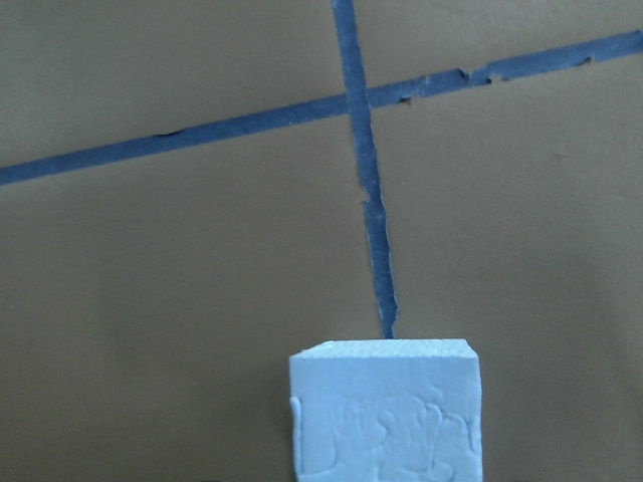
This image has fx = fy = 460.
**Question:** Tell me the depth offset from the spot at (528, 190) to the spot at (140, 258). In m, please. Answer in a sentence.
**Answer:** Depth-wise, the spot at (140, 258) exceeds the spot at (528, 190) by 0.035 m.

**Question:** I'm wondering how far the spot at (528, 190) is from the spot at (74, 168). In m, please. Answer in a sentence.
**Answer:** Measured in 3D, the distance from the spot at (74, 168) to the spot at (528, 190) is 0.224 m.

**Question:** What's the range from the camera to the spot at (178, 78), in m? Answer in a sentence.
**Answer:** The estimated depth of the spot at (178, 78) from the camera is 0.238 m.

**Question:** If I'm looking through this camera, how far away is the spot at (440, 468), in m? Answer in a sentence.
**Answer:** In this image, the depth of the spot at (440, 468) is roughly 0.137 m.

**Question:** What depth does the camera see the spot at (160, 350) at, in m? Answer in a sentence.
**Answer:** The picture puts the spot at (160, 350) at a depth of 0.225 m.

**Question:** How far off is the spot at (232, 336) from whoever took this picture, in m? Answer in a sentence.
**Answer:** In camera coordinates, the spot at (232, 336) has a depth of 0.218 m.

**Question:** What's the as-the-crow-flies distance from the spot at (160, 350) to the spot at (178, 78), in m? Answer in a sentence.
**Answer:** Measured in 3D, the distance from the spot at (160, 350) to the spot at (178, 78) is 0.137 m.

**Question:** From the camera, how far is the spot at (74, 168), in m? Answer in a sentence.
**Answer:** The spot at (74, 168) sits 0.245 m from the camera.

